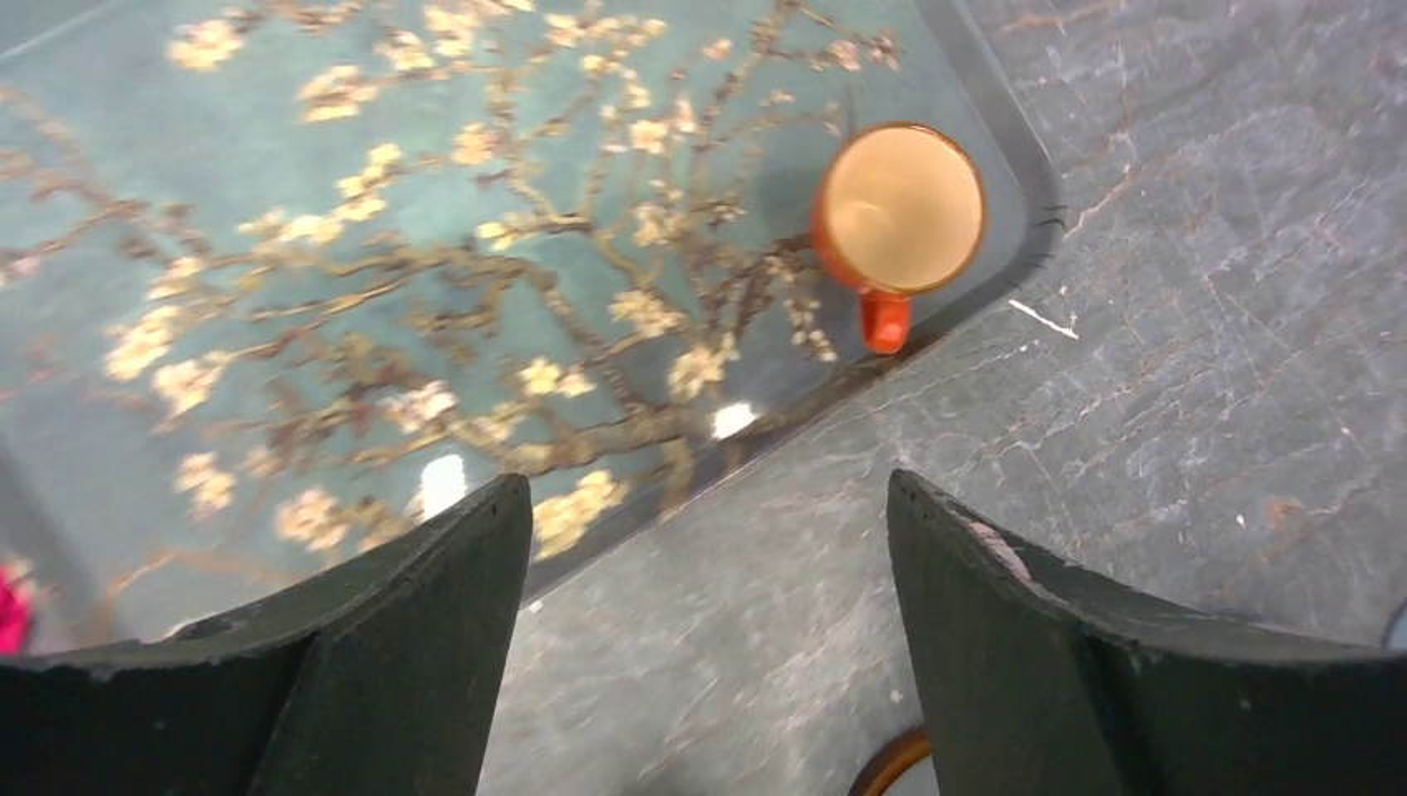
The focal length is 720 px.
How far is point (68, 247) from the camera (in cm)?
28.3
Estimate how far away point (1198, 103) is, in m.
0.348
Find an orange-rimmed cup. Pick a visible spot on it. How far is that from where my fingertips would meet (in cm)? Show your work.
Where the fingertips would meet: pixel (705, 490), depth ≈ 14.9 cm
Orange-rimmed cup: pixel (901, 199), depth ≈ 26.5 cm
Forward = object depth − fingertip depth = 26.5 − 14.9 = 11.6 cm
Right of the fingertips ≈ 7.1 cm
Down from the fingertips ≈ -9.3 cm
Total distance = √(forward² + right² + down²) = √(11.6² + 7.1² + (-9.3)²) = 16.5 cm
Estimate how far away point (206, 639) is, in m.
0.071
